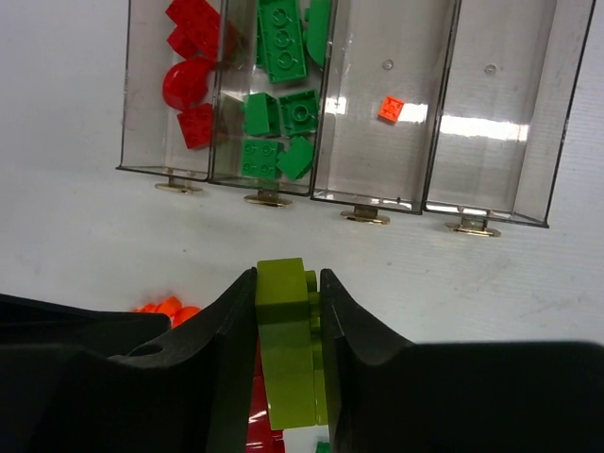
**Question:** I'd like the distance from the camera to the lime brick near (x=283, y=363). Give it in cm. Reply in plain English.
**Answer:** The lime brick near (x=283, y=363) has a depth from the camera of 13.9 centimetres.

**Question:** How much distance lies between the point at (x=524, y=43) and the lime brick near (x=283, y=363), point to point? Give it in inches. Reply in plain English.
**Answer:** As the crow flies, the point at (x=524, y=43) to the lime brick near (x=283, y=363) is 11.7 inches.

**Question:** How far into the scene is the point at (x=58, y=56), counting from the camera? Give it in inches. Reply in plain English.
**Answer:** The depth of the point at (x=58, y=56) is 14.3 inches.

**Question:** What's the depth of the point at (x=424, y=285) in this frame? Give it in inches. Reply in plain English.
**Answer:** The range from the camera to the point at (x=424, y=285) is 12.8 inches.

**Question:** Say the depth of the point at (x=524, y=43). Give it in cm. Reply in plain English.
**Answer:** The estimated depth of the point at (x=524, y=43) from the camera is 28.1 centimetres.

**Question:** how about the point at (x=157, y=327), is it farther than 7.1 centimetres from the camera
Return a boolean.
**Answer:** True

